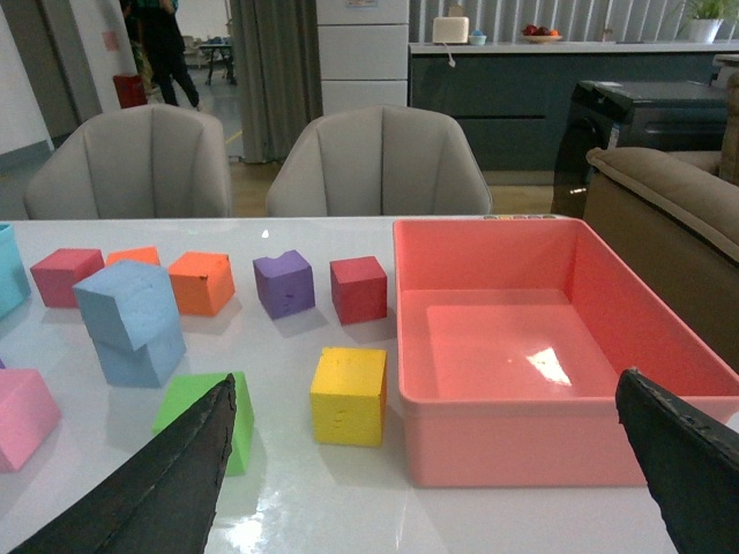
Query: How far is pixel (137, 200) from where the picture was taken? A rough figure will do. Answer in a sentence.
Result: Pixel (137, 200) is at a depth of 1091 millimeters.
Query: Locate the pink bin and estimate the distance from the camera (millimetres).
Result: (520, 444), 336 millimeters
